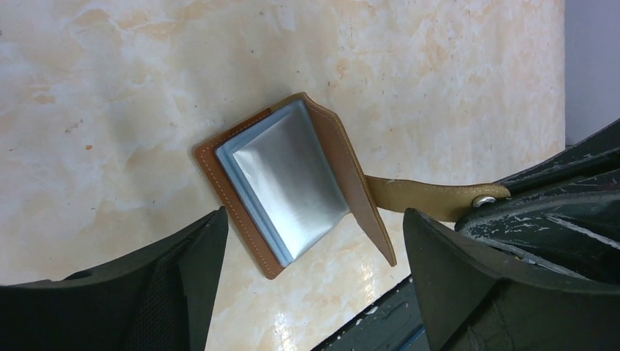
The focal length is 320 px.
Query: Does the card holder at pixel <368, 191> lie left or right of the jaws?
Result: Right
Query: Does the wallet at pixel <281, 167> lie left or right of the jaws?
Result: Left
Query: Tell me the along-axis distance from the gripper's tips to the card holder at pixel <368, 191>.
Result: Approx. 1.9cm
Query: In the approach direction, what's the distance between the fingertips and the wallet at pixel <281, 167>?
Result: Approx. 5.7cm
